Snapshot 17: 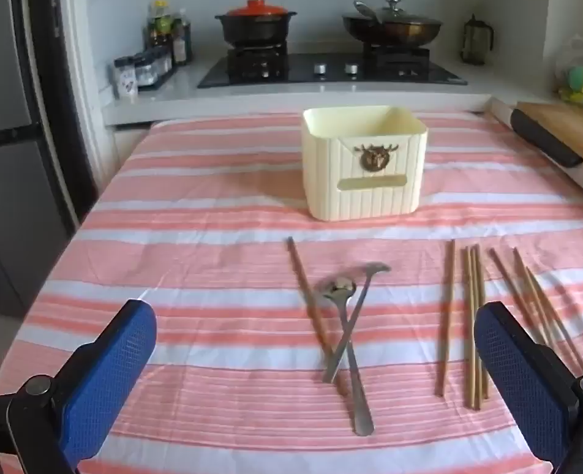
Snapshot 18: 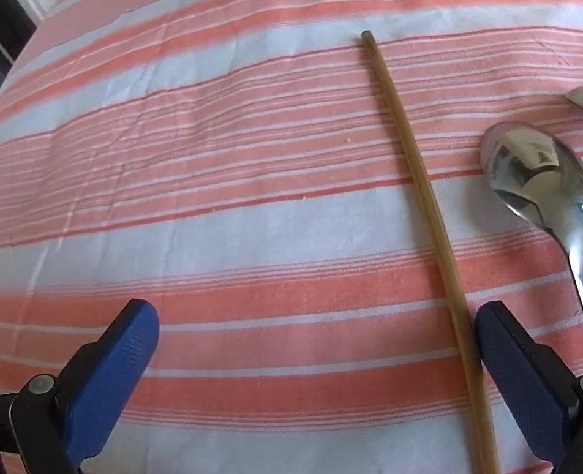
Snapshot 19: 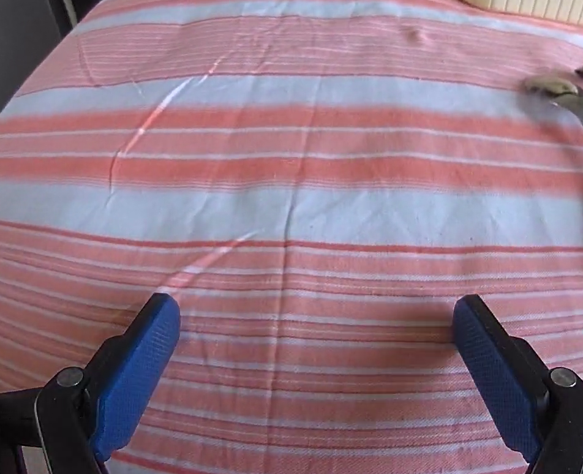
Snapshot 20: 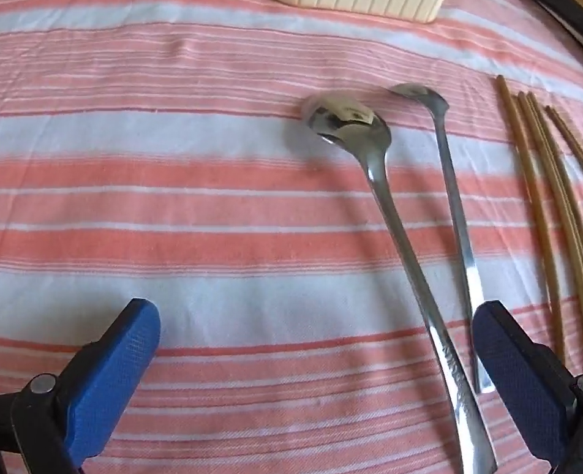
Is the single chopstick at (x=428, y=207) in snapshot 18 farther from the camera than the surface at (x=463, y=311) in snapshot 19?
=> Yes
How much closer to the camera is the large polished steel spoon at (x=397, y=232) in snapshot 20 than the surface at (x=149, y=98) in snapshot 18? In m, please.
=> 0.033 meters
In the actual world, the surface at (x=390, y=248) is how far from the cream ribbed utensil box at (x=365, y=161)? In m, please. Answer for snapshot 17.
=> 0.116 meters
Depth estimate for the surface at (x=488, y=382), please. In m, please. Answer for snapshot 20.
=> 0.130 meters
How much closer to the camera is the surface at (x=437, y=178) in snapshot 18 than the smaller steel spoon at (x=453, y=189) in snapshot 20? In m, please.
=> 0.044 meters
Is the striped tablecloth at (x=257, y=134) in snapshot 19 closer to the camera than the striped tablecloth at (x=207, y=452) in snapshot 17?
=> Yes
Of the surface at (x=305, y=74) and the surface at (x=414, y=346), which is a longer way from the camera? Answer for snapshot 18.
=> The surface at (x=305, y=74)
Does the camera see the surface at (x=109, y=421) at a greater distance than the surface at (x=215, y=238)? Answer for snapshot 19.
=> No
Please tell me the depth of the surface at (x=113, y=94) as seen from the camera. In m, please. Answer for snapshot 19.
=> 0.198 meters
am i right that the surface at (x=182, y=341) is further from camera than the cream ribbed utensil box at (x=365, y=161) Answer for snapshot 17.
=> No
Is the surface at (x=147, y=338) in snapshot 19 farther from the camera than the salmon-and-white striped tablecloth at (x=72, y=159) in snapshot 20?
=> No
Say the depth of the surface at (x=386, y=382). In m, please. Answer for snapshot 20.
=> 0.126 meters
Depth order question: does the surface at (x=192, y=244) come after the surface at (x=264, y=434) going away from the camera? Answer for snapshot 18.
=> Yes
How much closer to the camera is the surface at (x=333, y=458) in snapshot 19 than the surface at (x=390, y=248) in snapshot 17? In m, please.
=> 0.379 meters
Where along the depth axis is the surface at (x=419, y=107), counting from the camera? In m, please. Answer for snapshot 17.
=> 0.876 meters
